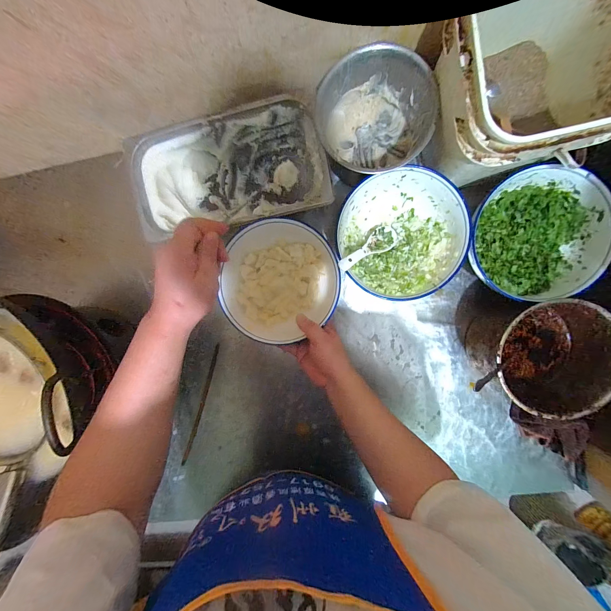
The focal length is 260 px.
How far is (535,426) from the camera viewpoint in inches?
19.10

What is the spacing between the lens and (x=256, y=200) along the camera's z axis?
50.5 centimetres

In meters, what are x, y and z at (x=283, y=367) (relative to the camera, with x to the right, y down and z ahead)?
(-0.044, 0.126, 0.535)

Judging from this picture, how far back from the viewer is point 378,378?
52.3cm

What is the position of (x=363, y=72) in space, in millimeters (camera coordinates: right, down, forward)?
(91, -365, 409)

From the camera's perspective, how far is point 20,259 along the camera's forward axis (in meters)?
0.564

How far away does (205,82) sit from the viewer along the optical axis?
0.394 meters

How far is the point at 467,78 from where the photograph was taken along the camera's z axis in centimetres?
29.8

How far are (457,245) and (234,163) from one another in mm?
427

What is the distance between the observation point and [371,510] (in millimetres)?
340

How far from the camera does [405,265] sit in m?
0.447

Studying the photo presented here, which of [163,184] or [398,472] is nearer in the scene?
[398,472]

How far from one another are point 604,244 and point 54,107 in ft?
2.773

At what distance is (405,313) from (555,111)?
1.239 feet

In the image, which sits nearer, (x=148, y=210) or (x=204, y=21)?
(x=204, y=21)

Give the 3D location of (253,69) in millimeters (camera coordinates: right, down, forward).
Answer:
(-76, -346, 383)

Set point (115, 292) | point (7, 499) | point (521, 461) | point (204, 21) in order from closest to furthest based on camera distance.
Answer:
point (204, 21) < point (7, 499) < point (521, 461) < point (115, 292)

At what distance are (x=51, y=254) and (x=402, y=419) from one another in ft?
2.679

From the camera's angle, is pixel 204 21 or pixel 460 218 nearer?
pixel 204 21

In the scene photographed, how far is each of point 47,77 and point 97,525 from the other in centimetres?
54.1

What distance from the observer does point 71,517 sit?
255mm

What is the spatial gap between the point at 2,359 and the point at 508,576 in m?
0.692

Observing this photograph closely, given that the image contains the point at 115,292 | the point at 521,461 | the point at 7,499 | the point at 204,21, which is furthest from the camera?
the point at 115,292
